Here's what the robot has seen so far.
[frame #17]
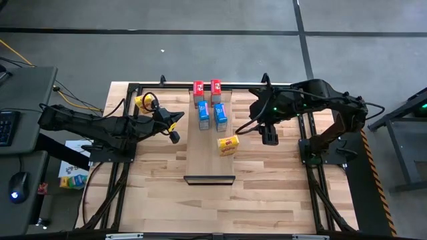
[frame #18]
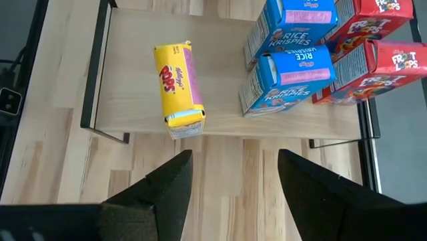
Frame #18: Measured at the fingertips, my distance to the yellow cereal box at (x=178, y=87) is 4.1 inches.
